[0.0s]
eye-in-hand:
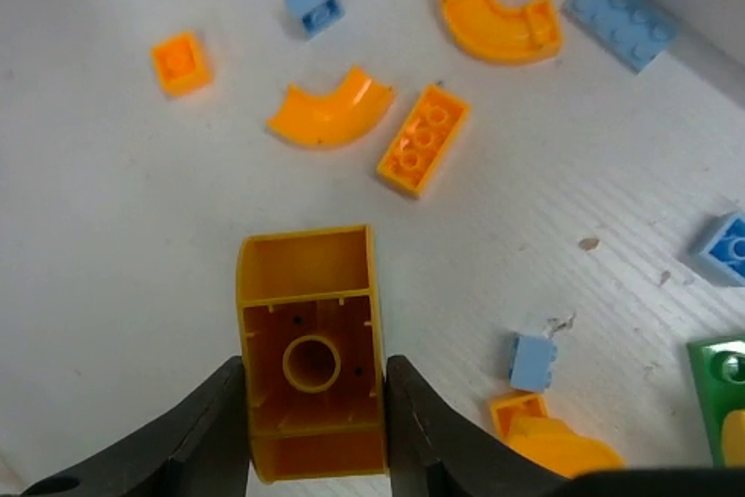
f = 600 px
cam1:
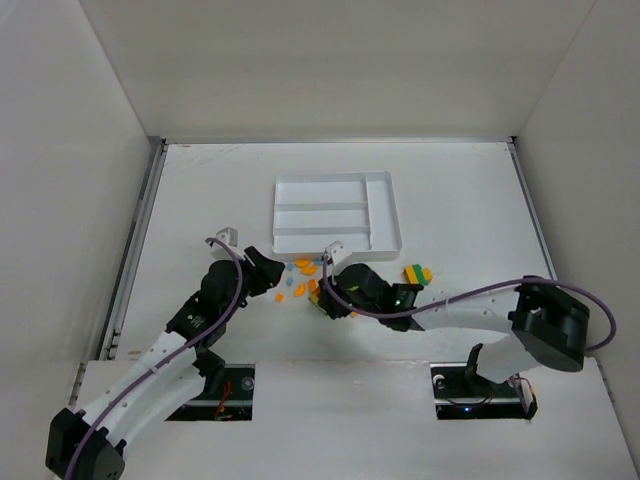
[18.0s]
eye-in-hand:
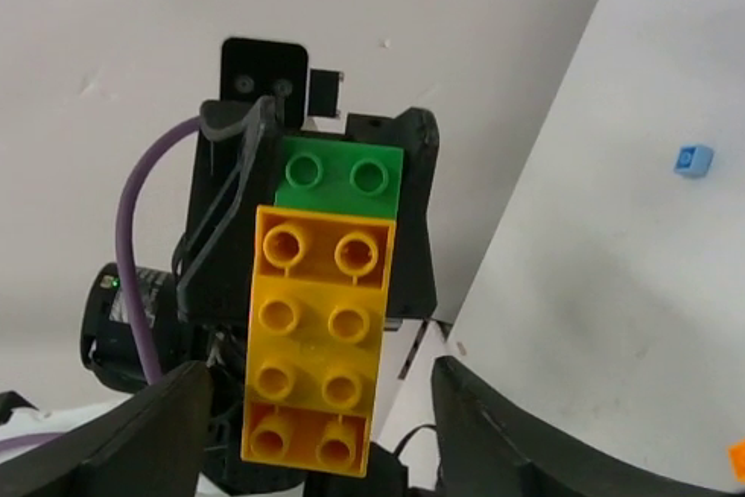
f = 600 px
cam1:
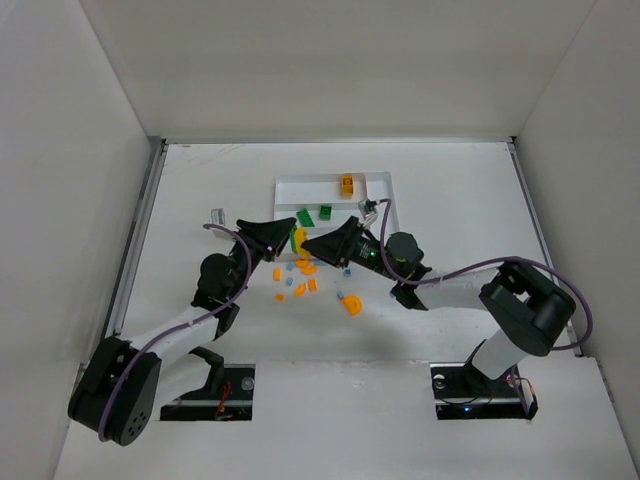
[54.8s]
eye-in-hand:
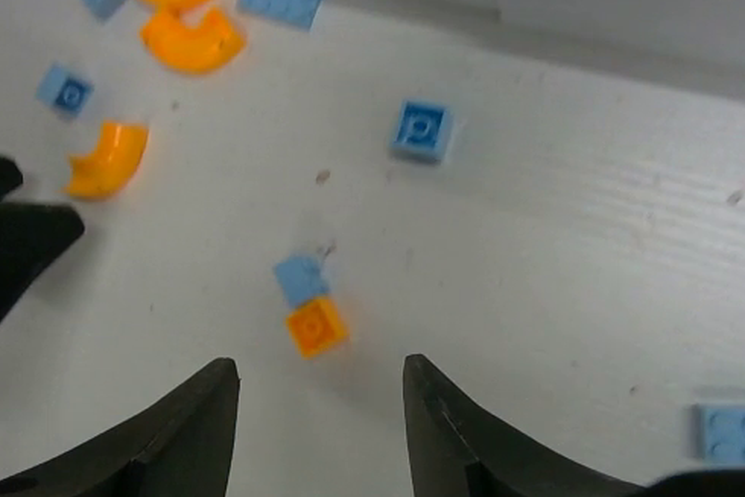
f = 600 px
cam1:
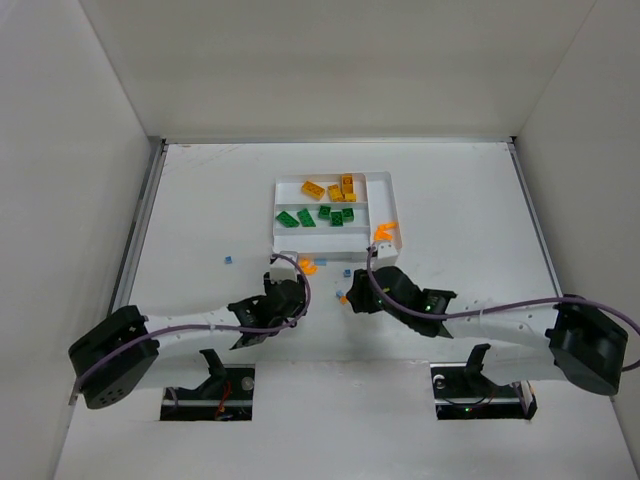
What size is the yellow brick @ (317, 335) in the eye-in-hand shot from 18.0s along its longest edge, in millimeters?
63 mm
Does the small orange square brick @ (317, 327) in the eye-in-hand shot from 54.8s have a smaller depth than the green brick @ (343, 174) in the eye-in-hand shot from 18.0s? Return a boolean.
false
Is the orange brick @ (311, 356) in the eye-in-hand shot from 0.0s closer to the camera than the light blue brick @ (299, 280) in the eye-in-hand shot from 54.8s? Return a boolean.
true
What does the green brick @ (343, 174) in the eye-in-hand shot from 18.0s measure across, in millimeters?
17 mm
